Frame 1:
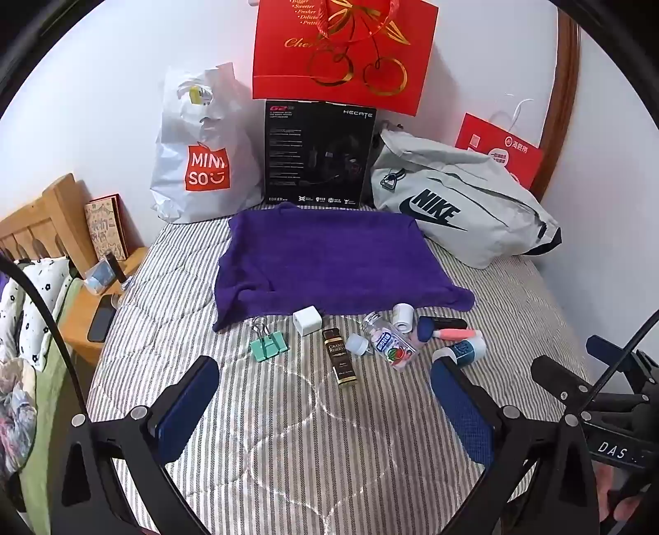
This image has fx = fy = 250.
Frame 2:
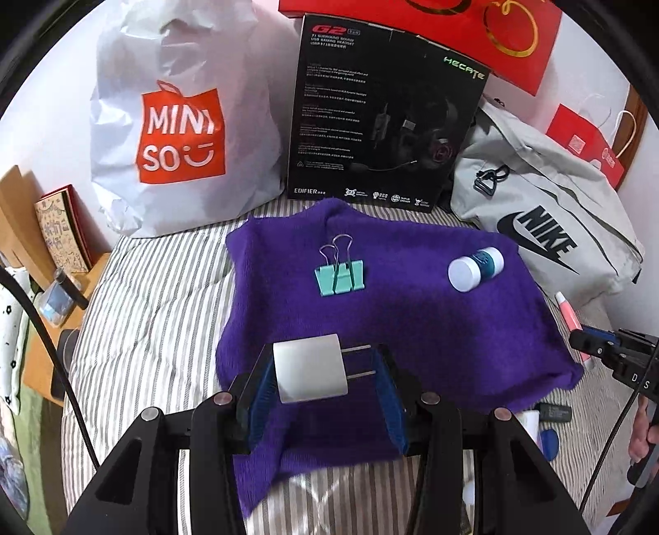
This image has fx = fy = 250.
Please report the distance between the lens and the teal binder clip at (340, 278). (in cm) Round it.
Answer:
22 centimetres.
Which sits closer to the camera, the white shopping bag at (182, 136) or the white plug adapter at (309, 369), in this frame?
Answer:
The white plug adapter.
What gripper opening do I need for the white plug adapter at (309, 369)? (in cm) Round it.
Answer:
3 centimetres.
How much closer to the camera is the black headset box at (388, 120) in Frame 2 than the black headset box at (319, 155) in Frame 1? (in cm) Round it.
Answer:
22 centimetres.
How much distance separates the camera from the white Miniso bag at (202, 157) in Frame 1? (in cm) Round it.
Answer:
36 centimetres.
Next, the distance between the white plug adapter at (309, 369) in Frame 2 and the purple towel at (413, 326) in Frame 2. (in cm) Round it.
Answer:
15 centimetres.
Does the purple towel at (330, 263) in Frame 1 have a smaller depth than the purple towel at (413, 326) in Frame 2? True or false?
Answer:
False.
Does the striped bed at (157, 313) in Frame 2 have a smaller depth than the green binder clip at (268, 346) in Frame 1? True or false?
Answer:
True.
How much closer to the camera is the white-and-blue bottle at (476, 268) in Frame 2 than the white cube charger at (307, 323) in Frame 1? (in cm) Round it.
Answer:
8 centimetres.
